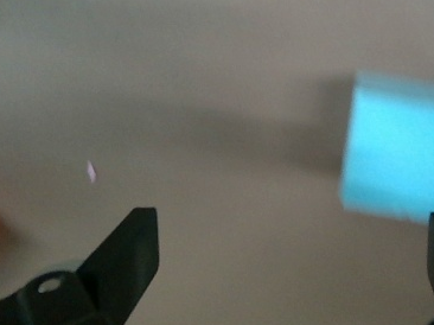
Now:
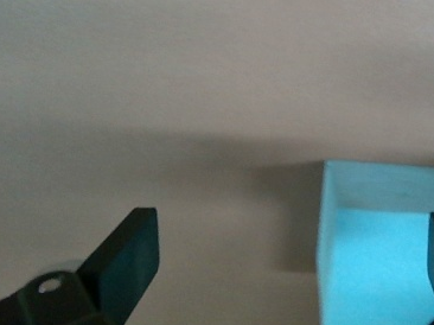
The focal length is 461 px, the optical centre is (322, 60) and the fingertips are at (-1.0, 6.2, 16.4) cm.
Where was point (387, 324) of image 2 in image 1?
[398, 201]
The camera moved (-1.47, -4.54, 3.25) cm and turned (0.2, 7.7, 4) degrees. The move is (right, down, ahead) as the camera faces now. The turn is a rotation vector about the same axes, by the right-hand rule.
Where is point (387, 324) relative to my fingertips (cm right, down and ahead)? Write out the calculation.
In image 1: (398, 201)
Lens distortion: small
Without the rotation = (398, 201) rotated by (-0.2, -7.7, -4) degrees = (345, 197)
Disparity in y = 197 − 324 = -127 px
Pixels from centre = 197 − 60 = 137 px
Depth = (focal length × move down − pixels from centre × move ahead) ÷ disparity = (461 × (-4.54) − 137 × 3.25) ÷ (-127) = (-2092.94 − 445.25) ÷ (-127) = -2538.19 ÷ (-127) = 20.0 cm
Right of the camera = (x − centre x) × depth ÷ focal length = (387 − 322) × 20.0 ÷ 461 = 2.8 cm
Down from the camera = (y − centre y) × depth ÷ focal length = (324 − 60) × 20.0 ÷ 461 = 11.5 cm
Offset = (right, down, depth) − fingertips = (2.8, 11.5, 20.0) − (-1.0, 6.2, 16.4) = (3.8, 5.3, 3.6) cm
Is that point where the fingertips would close? no
